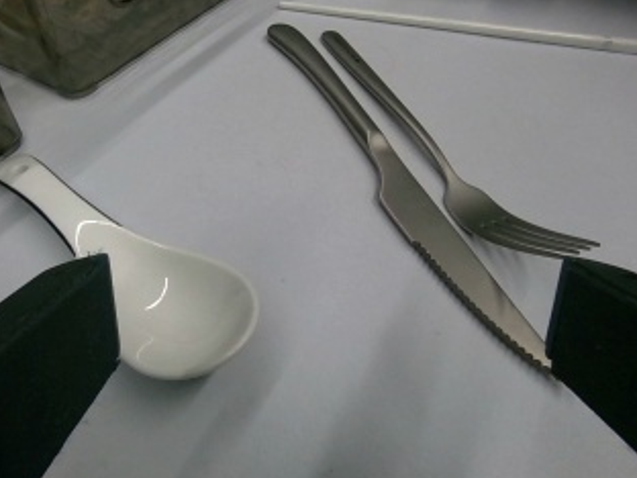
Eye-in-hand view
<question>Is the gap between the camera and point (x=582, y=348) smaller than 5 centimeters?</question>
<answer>No</answer>
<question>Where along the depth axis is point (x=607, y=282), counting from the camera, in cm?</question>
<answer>7.6 centimeters</answer>
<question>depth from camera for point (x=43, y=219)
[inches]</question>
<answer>6.0 inches</answer>
